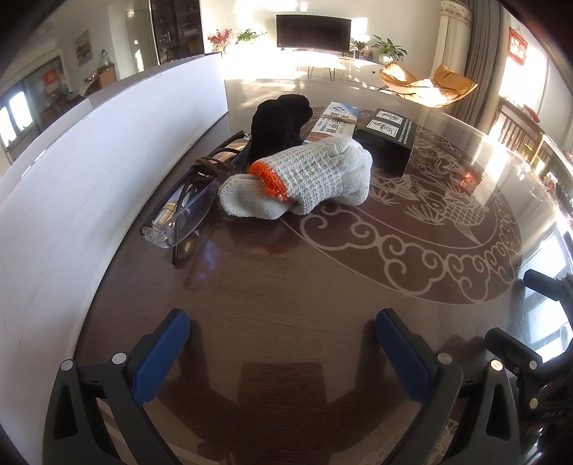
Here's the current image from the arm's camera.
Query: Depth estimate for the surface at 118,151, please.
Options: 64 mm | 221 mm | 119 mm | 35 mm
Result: 119 mm
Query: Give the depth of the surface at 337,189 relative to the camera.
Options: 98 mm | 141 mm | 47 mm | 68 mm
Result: 141 mm
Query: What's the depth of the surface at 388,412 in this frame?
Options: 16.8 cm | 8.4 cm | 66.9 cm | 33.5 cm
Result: 8.4 cm
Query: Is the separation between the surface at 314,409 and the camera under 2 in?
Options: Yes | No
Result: No
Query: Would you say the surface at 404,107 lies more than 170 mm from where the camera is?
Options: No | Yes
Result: Yes
